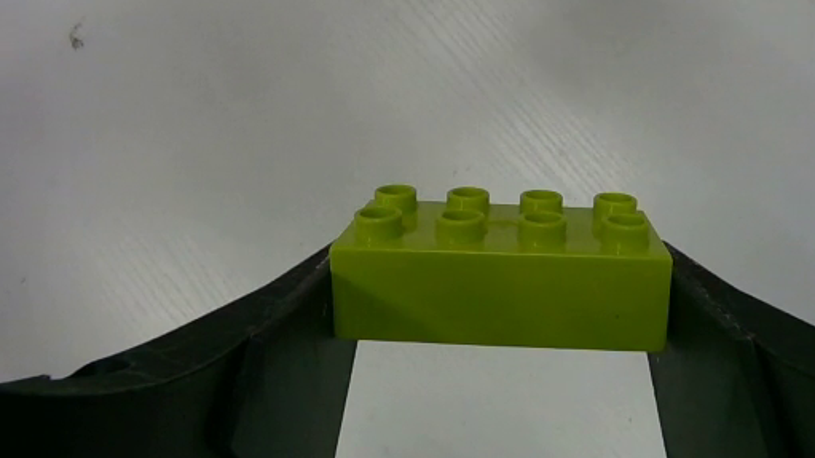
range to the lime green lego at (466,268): 11.5 centimetres.
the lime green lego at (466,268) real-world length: 6.4 centimetres.
